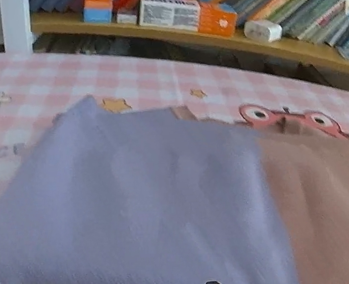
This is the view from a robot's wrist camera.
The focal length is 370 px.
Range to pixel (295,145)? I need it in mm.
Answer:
Along the camera's viewing axis, pixel (295,145) is 346 millimeters out.
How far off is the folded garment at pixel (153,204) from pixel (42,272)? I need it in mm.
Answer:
As the crow flies, pixel (42,272) to the folded garment at pixel (153,204) is 88 millimeters.
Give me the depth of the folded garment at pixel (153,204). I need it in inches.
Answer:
The folded garment at pixel (153,204) is at a depth of 9.5 inches.
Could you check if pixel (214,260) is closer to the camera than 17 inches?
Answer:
Yes.
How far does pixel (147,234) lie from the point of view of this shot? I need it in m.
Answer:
Pixel (147,234) appears at a camera distance of 0.216 meters.
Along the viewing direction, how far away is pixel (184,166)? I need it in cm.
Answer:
Relative to the camera, pixel (184,166) sits at a depth of 28.8 centimeters.
